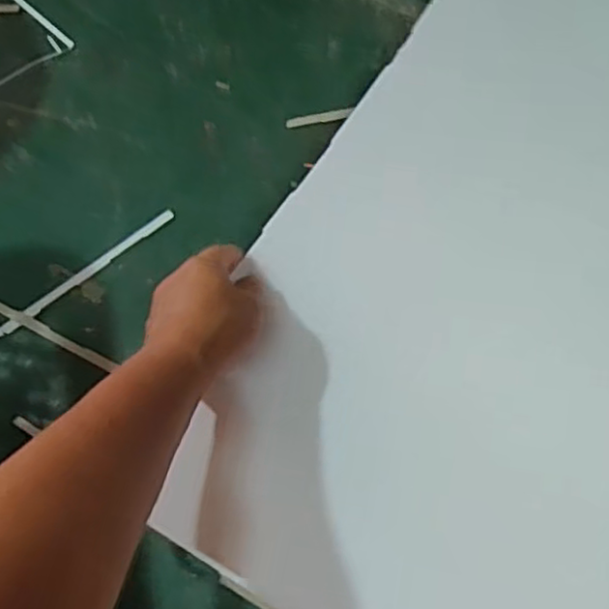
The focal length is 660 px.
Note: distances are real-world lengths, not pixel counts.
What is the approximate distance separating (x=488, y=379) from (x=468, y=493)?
3.95 inches

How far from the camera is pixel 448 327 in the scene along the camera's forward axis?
57.7 cm

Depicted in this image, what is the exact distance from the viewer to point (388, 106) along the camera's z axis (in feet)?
1.852

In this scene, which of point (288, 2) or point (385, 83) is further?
point (288, 2)

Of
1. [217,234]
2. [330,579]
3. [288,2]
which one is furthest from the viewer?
[288,2]

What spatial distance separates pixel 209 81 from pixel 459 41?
17.33 inches

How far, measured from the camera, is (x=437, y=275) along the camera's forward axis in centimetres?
57.8

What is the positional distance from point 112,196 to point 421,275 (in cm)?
47.0

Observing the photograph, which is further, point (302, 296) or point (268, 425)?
point (302, 296)

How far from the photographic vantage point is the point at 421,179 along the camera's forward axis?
0.568 metres

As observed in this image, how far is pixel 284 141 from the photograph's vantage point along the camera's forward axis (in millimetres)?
897

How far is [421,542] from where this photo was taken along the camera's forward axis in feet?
1.799

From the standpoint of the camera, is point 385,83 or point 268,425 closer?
point 268,425

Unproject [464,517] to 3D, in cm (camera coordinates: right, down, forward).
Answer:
(13.8, 18.3, 55.6)

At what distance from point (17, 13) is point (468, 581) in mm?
945

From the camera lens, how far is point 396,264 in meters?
0.568

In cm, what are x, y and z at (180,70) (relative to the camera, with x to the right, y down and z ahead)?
(-16.8, -32.2, 93.5)

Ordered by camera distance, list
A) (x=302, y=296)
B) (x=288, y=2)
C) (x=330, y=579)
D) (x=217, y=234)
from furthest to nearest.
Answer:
(x=288, y=2)
(x=217, y=234)
(x=302, y=296)
(x=330, y=579)

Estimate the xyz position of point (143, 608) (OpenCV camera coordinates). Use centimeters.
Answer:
(-16.7, 32.0, 71.9)

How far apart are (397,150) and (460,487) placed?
296 millimetres

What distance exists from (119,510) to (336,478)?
27.8 cm

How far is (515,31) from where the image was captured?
587mm

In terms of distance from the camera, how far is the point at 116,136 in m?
0.911
